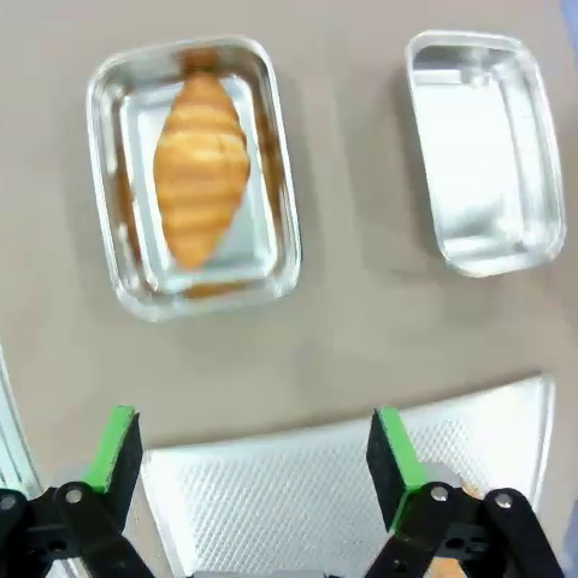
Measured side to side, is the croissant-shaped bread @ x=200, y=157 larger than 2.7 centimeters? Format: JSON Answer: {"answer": true}
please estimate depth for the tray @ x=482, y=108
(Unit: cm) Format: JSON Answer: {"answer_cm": 32.7}
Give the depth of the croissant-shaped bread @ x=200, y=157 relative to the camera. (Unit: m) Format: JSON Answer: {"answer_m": 0.282}
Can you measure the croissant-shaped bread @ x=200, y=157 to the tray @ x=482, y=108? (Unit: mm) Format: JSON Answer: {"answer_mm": 255}
